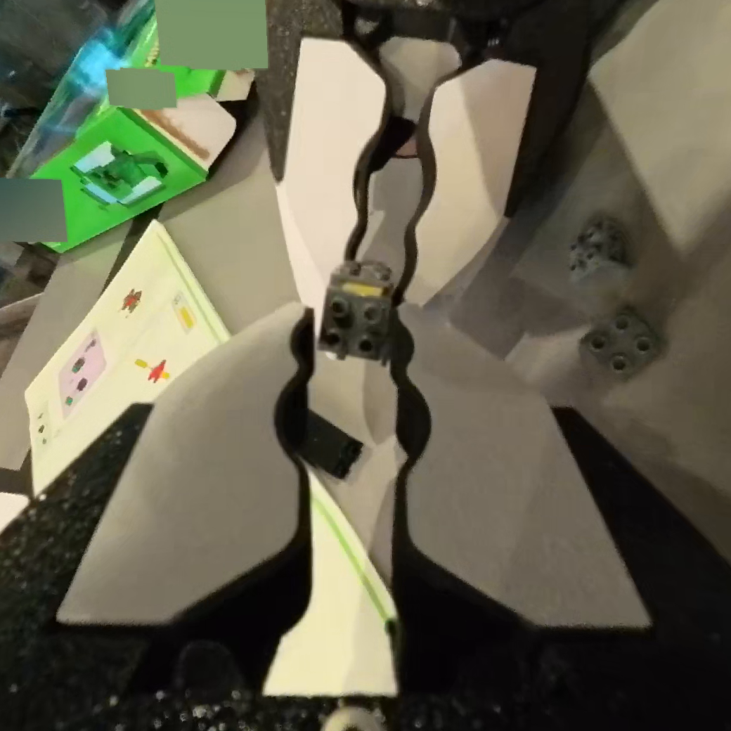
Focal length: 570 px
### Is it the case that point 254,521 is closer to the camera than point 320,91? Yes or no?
Yes.

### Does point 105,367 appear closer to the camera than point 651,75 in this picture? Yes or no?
No.

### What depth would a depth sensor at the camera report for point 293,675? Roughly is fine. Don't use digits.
Eighteen centimetres.

